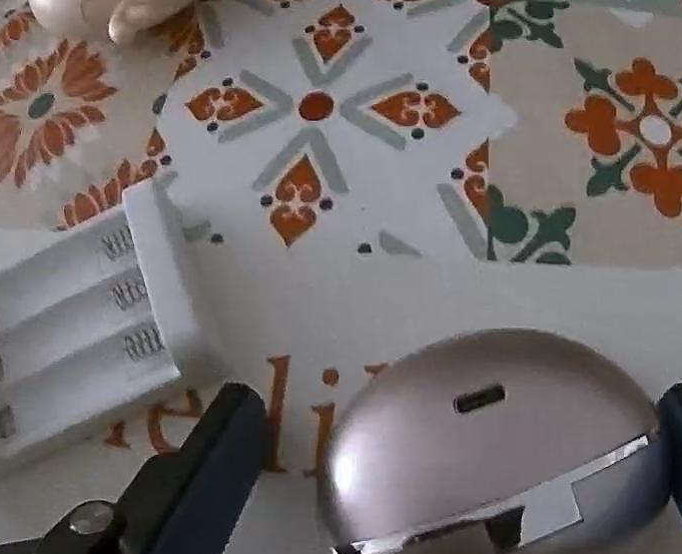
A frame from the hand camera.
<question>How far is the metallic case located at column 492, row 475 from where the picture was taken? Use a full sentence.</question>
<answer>By my estimate, the metallic case located at column 492, row 475 is 0.089 metres from the camera.</answer>
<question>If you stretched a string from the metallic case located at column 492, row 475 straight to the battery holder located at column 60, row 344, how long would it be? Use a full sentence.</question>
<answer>The segment joining the metallic case located at column 492, row 475 and the battery holder located at column 60, row 344 has a length of 0.099 metres.</answer>
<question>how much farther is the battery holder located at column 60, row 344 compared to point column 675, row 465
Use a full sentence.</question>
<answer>Depth-wise, the battery holder located at column 60, row 344 exceeds point column 675, row 465 by 0.042 metres.</answer>
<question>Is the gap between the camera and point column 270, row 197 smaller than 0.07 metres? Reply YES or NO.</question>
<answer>NO</answer>
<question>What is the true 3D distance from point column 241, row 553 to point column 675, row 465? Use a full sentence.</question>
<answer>The actual distance between point column 241, row 553 and point column 675, row 465 is close to 0.085 metres.</answer>
